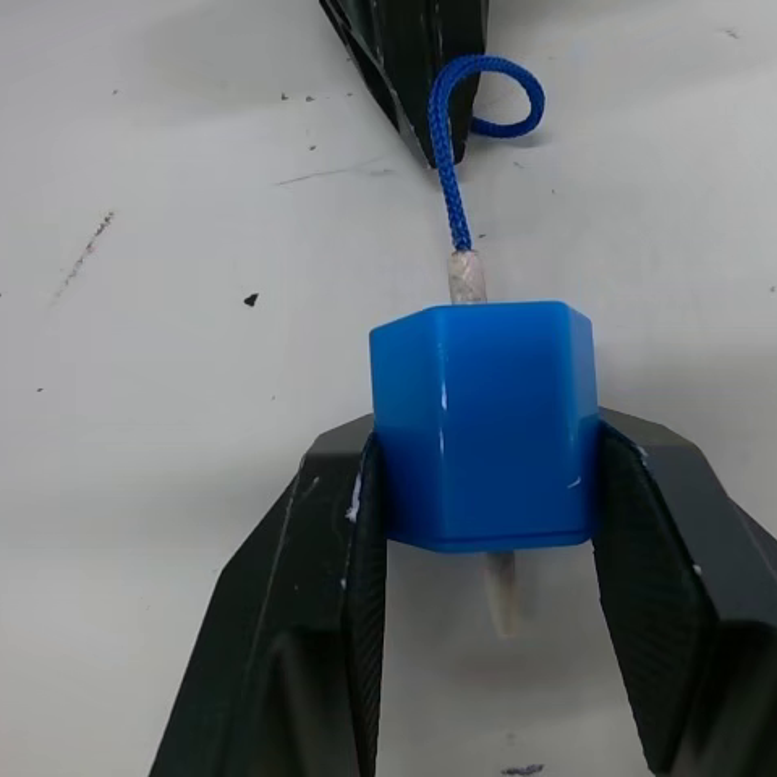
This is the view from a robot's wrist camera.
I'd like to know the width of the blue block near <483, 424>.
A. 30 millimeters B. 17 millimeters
A
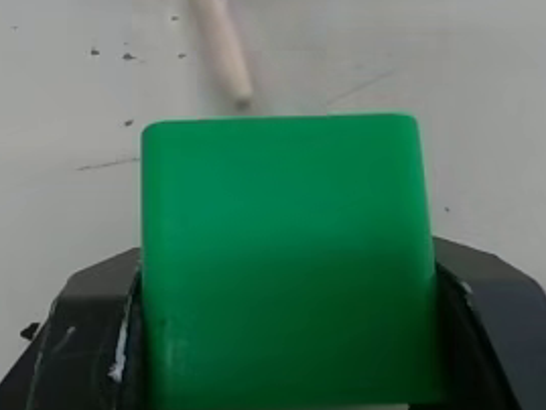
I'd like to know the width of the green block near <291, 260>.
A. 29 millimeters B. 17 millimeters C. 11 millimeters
A
